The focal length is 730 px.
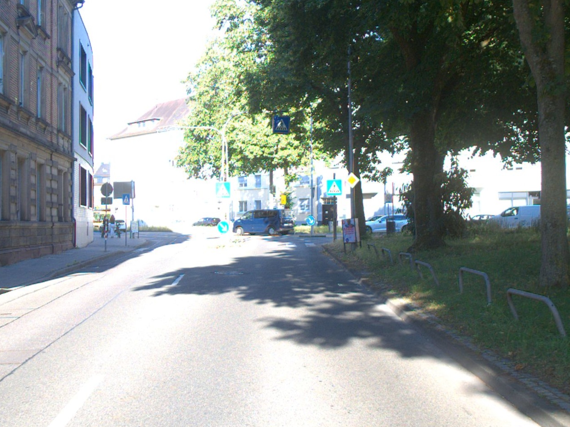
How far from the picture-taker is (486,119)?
21.9 metres

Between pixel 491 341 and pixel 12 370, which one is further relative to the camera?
pixel 491 341

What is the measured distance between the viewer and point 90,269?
22666mm

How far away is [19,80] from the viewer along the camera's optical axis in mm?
24580

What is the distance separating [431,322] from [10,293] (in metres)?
9.39

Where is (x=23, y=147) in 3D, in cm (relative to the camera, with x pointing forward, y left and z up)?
(2524, 923, 223)

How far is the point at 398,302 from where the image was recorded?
12370mm

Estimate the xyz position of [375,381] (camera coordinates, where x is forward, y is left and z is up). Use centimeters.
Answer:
(678, -84, -148)

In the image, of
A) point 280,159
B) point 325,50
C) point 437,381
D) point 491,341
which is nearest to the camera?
point 437,381

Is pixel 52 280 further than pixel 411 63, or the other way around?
pixel 411 63

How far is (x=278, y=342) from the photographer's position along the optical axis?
900 cm

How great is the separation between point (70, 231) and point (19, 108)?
9969 millimetres

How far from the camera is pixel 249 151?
2346 inches

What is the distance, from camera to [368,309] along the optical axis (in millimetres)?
12330

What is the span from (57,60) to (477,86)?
58.9ft

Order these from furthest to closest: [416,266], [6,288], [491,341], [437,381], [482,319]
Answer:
[416,266] → [6,288] → [482,319] → [491,341] → [437,381]

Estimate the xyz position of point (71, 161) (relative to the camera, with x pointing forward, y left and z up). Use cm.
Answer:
(3362, 997, 232)

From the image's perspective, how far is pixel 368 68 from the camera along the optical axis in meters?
25.0

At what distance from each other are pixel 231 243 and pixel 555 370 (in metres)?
28.0

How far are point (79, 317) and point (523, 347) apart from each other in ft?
21.4

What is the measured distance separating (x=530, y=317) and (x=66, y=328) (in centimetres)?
614

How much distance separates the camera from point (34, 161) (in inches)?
1060
